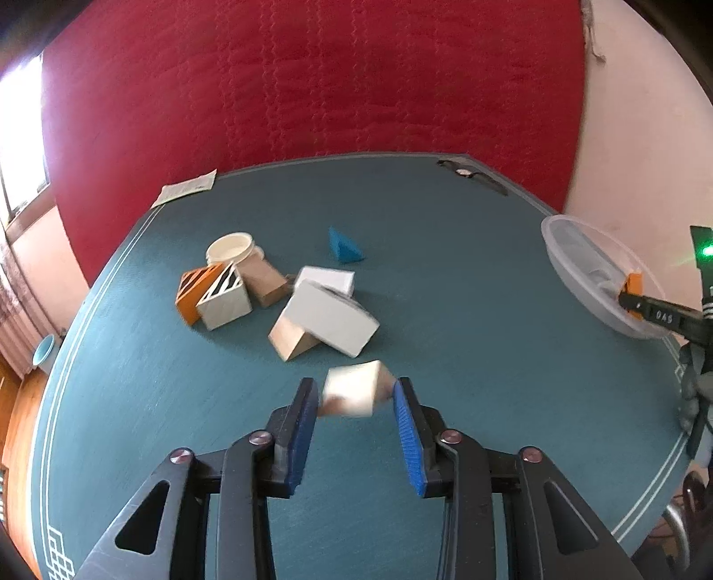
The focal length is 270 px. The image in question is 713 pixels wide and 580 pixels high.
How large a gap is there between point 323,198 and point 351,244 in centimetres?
14.8

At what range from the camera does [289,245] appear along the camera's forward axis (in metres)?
0.294

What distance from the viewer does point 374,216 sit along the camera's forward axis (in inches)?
13.29

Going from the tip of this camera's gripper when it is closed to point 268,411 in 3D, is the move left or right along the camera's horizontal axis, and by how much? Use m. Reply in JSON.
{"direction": "left", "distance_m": 0.058}

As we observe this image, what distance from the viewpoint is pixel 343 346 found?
18.8 centimetres

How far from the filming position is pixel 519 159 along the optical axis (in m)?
0.632

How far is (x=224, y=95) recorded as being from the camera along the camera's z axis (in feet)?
1.344

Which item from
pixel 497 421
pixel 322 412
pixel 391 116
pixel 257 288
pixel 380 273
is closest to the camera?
pixel 322 412

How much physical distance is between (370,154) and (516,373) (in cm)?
57.0

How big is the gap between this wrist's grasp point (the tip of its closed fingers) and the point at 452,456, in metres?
0.067

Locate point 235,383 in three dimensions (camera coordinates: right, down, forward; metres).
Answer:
(-0.086, 0.048, 0.176)

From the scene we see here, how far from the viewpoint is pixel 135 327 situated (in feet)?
0.686

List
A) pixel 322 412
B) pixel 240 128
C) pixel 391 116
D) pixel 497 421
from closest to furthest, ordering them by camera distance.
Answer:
pixel 322 412 → pixel 497 421 → pixel 240 128 → pixel 391 116

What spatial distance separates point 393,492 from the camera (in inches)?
5.09

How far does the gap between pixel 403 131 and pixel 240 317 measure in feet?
1.971

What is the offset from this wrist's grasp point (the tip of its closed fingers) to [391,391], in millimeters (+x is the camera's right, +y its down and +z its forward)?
(16, 1, -4)

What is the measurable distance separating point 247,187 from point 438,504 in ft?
1.715

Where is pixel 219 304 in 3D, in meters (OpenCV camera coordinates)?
(-0.110, -0.008, 0.199)

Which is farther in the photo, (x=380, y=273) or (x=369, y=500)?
(x=380, y=273)

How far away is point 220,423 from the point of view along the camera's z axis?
15.5 centimetres

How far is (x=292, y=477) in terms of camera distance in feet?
0.220

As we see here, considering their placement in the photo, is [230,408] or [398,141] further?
[398,141]

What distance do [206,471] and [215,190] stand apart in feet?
1.736

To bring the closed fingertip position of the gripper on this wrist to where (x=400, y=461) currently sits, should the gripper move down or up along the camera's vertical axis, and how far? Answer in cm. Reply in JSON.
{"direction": "down", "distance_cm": 5.0}

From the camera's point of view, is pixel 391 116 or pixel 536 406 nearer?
pixel 536 406

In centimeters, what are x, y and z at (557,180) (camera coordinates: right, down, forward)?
(69.4, -46.8, 69.5)

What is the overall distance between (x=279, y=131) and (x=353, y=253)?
1.521 ft
